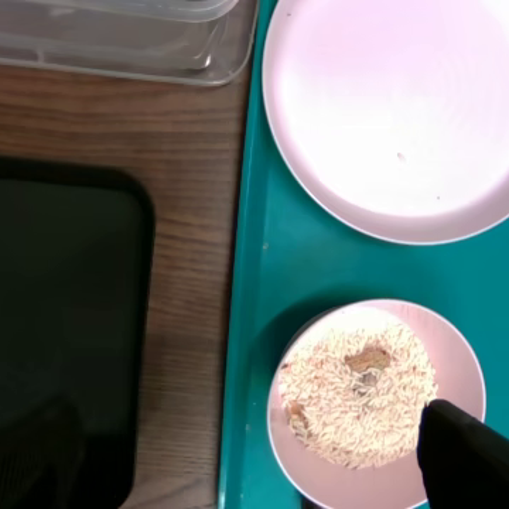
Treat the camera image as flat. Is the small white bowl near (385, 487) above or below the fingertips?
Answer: In the camera image, the small white bowl near (385, 487) is below the fingertips.
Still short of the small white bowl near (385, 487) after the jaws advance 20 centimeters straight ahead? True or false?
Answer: False
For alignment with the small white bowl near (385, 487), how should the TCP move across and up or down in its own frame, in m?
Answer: In the gripper's frame, pointing the fingers straight at the small white bowl near (385, 487) calls for a shift of 0.076 meters right and 0.163 meters down.
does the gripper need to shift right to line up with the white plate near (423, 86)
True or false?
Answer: True
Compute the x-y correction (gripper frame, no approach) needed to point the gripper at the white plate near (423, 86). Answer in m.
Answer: To line the gripper up with the white plate near (423, 86) in its own frame, it should move 0.102 meters right and 0.043 meters up.
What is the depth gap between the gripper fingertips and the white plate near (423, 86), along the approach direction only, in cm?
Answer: 22.1 centimeters forward.
